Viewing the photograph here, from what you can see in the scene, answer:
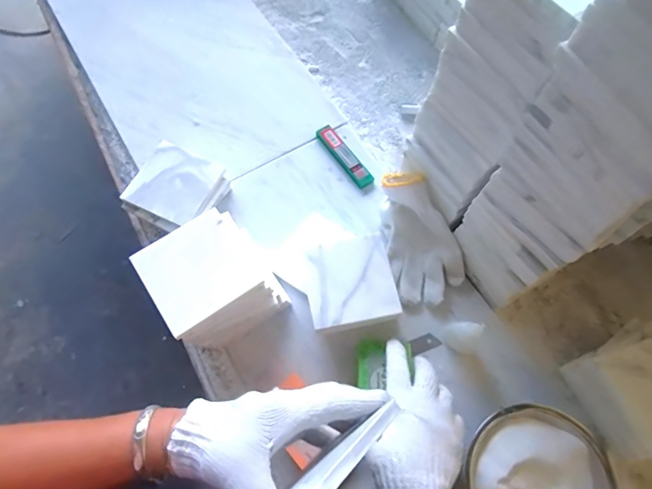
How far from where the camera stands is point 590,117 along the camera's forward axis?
279mm

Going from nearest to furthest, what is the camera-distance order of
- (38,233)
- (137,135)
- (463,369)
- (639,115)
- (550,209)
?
1. (639,115)
2. (550,209)
3. (463,369)
4. (137,135)
5. (38,233)

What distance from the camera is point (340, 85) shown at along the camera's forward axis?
701mm

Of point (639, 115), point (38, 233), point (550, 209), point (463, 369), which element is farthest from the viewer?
point (38, 233)

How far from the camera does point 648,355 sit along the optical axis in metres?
0.44

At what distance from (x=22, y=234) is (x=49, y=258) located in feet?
0.40

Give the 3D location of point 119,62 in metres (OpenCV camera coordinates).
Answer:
(-0.339, -0.298, 0.704)

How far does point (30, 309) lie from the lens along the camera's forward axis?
4.572ft

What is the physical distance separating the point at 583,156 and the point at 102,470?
420 mm

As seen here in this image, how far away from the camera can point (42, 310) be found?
1.46 m

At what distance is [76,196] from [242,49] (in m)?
1.15

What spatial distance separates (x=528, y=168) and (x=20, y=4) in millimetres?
2345

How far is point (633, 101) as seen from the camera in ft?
0.80

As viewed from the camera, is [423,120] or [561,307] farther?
[561,307]

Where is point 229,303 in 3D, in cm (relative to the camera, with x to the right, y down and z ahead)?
(-9.6, 5.9, 42.6)

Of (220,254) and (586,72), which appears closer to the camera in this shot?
(586,72)

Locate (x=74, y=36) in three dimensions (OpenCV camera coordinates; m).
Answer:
(-0.434, -0.359, 0.739)

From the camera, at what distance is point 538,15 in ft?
0.97

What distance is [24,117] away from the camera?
1.71 meters

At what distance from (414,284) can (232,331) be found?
0.23m

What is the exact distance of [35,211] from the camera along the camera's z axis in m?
1.54

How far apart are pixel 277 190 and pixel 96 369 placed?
3.515 feet

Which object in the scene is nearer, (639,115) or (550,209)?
(639,115)
